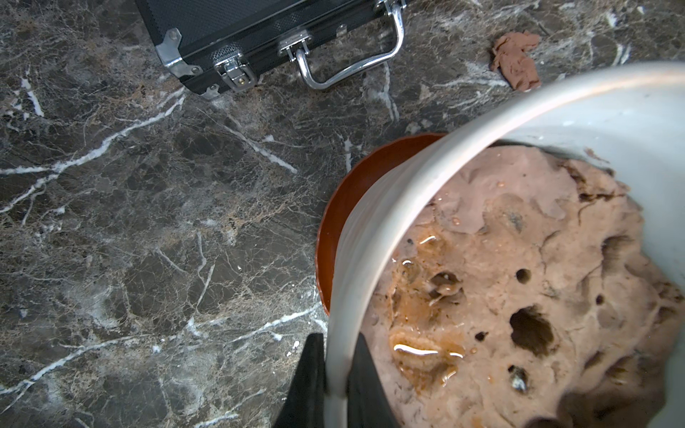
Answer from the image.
what depth is the black case at pixel x=241, y=25 at
A: 18 cm
B: 32 cm
C: 59 cm
A: 18 cm
Tell me the distance between the camera and the lumpy brown mound at pixel x=518, y=277.
A: 3 cm
B: 11 cm
C: 23 cm
D: 6 cm
B: 11 cm
How far is the black case at pixel x=241, y=25 away from the lumpy brown mound at pixel x=518, y=277?
A: 7 cm
B: 4 cm
C: 13 cm
D: 23 cm
D: 23 cm
What's the front-to-back distance from point x=577, y=157 to point x=130, y=57, relative to the camera?
A: 22 cm
B: 13 cm
B: 13 cm
Which lies at the greater depth: point x=188, y=256 or point x=243, y=26?
A: point x=243, y=26
B: point x=188, y=256
B: point x=188, y=256
